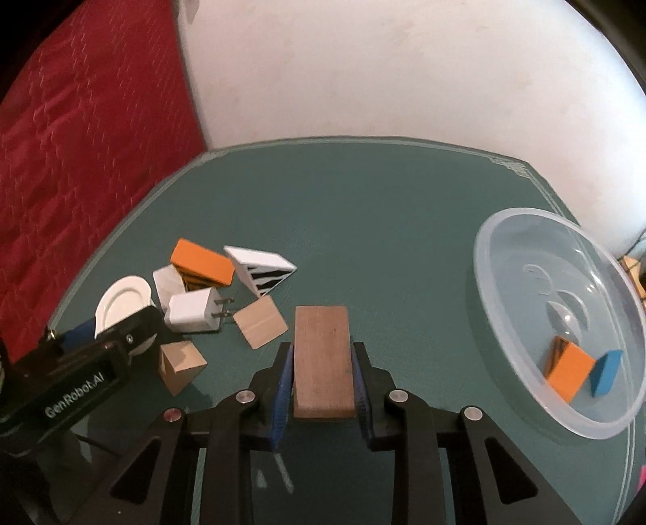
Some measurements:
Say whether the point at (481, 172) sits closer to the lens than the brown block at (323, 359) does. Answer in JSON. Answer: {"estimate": false}
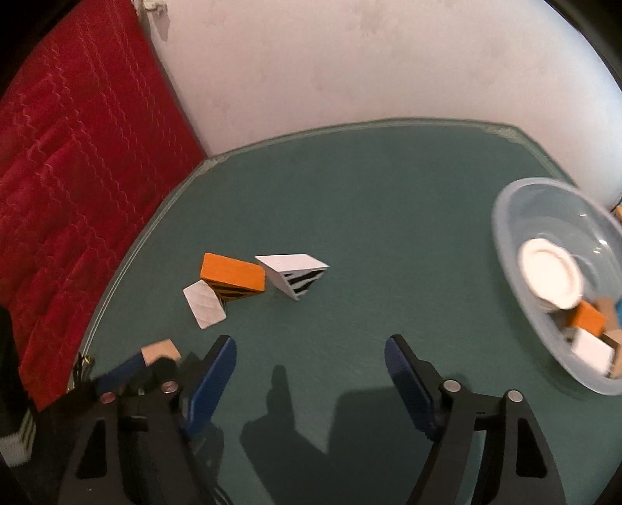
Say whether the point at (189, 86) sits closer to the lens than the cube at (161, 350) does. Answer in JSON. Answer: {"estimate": false}
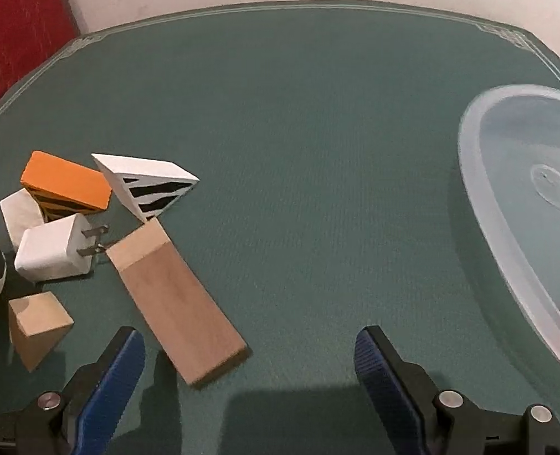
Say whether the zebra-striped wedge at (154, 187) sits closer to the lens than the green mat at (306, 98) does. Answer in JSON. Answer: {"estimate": true}
